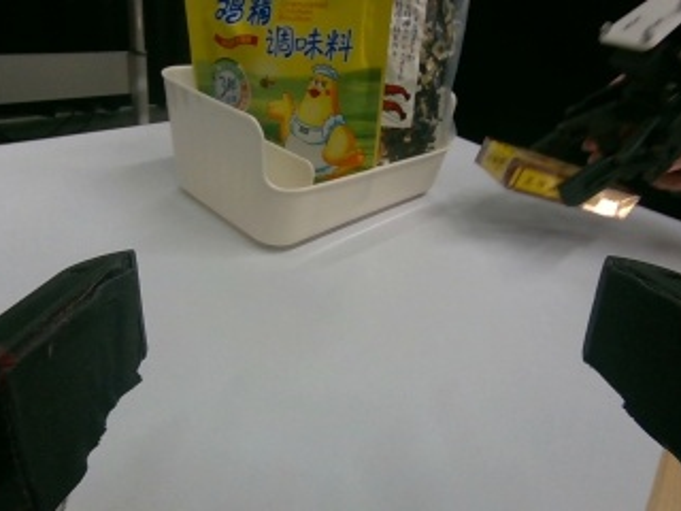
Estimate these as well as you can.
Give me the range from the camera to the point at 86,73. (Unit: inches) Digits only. 61.9
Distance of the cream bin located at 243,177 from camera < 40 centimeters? yes
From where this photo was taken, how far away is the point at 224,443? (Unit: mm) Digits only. 193
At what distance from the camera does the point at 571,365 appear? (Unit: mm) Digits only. 279
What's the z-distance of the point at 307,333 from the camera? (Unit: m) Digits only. 0.260
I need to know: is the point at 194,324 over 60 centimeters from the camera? no
